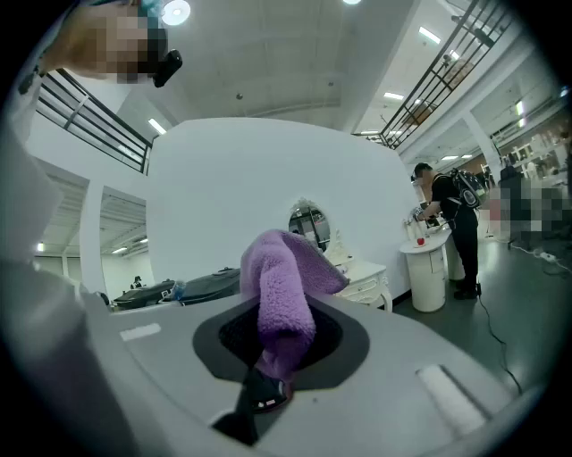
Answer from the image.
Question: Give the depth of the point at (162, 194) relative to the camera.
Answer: 1.4 m

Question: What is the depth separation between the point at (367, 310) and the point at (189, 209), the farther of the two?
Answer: 1.4 m

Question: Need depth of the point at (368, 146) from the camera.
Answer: 1.7 m

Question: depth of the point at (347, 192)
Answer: 1.5 m

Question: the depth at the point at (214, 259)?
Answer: 1.3 m

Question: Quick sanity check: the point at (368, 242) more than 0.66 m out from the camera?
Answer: yes

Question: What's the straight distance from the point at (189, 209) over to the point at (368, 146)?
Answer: 2.6 m

